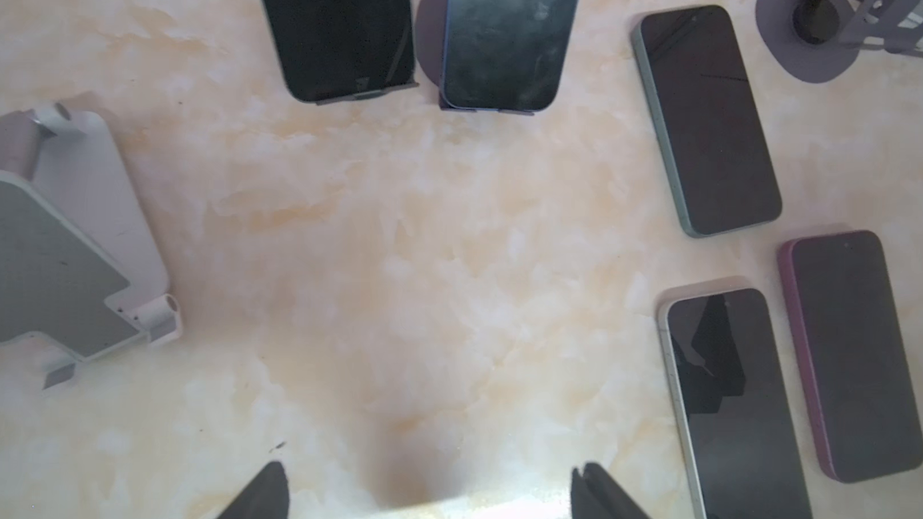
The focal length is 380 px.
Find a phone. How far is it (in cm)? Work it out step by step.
Location: (700, 99)
Opposite edges: (676, 10), (736, 229)
Apparent size = sqrt((736 - 676)**2 + (229 - 10)**2) = 227 px
Physical size ~ 14.6 cm
Depth = focal length * physical size / apparent size = 380 * 14.6 / 227 = 24.4 cm
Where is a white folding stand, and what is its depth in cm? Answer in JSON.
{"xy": [26, 250], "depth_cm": 15.1}
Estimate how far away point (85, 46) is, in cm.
22.8
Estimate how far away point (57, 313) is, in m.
0.174
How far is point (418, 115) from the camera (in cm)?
24.5
